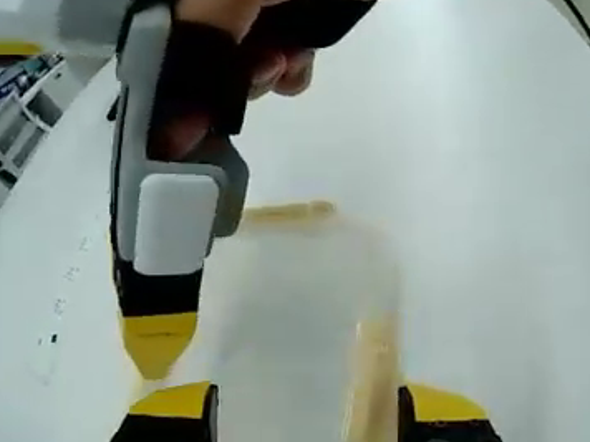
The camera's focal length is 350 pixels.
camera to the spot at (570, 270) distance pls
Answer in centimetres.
16.6 cm
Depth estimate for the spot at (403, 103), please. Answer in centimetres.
30.4 cm
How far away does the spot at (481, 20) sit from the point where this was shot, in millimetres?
347 mm
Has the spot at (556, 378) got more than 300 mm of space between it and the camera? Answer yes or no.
No
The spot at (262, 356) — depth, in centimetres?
21.7 cm
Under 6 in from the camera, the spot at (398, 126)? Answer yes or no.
No
